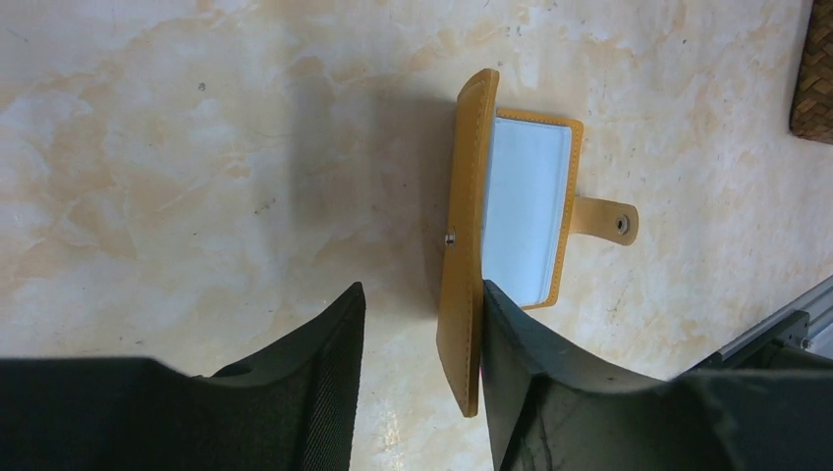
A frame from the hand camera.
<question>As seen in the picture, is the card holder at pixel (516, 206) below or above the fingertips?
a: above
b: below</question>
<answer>a</answer>
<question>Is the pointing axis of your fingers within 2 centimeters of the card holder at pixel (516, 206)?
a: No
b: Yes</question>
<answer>a</answer>
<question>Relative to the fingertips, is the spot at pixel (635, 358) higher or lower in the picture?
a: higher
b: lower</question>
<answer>b</answer>
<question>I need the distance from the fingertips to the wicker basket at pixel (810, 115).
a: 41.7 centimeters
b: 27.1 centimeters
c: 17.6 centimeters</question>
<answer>a</answer>
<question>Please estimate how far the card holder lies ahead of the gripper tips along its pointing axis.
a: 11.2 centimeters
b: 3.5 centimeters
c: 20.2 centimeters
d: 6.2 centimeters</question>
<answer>d</answer>
